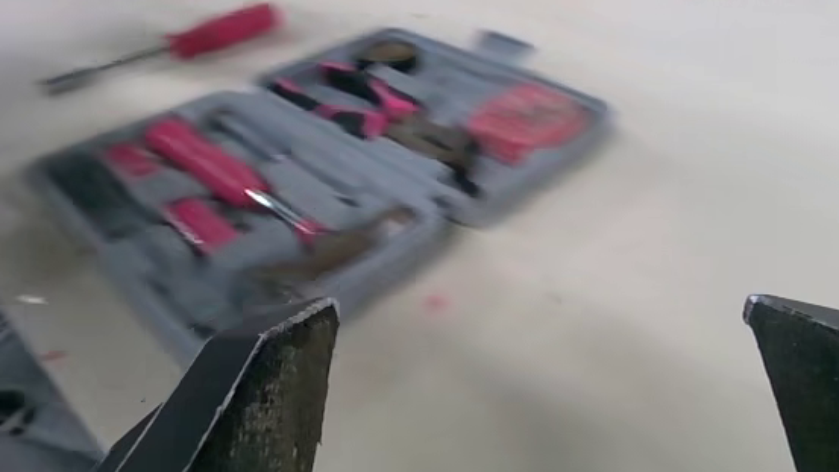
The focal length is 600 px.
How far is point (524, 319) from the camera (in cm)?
24.2
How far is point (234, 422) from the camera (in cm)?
6.3
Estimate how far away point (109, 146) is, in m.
0.313
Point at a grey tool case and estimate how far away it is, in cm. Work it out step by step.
Position in the image: (352, 182)
Endpoints: (106, 270), (577, 93)
Size in the image = sqrt((577 - 106)^2 + (270 - 93)^2) = 503 px
True size: about 24.8 cm
Distance = focal length * true size / size in the image = 600 * 24.8 / 503 = 29.6 cm
